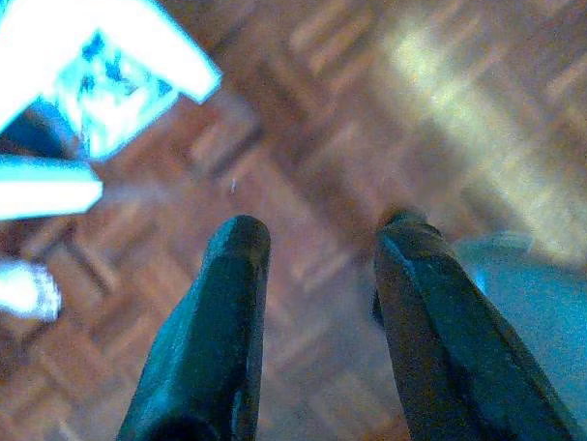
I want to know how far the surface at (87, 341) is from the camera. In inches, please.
29.8 in.
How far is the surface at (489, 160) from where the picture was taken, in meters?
0.640 m.
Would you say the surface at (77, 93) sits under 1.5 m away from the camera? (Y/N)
Y.
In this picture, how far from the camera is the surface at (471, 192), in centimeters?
64.7 cm.
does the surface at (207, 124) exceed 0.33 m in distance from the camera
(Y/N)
Y.
